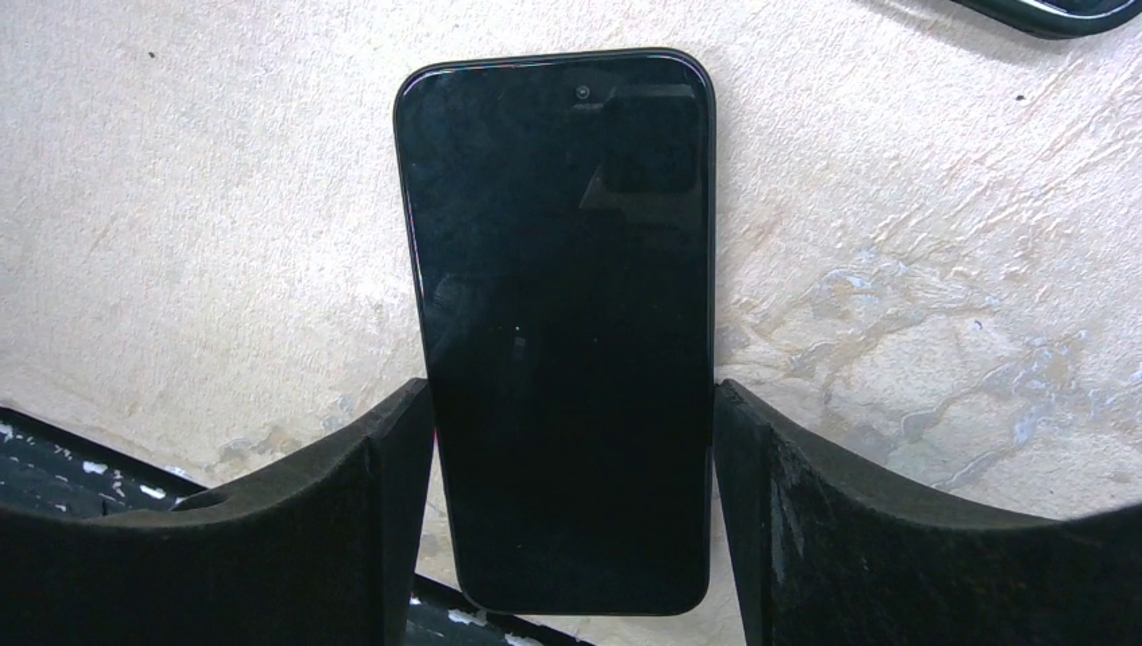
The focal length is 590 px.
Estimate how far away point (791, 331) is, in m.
0.145
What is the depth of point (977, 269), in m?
0.135
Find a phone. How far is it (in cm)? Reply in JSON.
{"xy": [559, 337], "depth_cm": 14.1}
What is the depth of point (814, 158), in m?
0.134
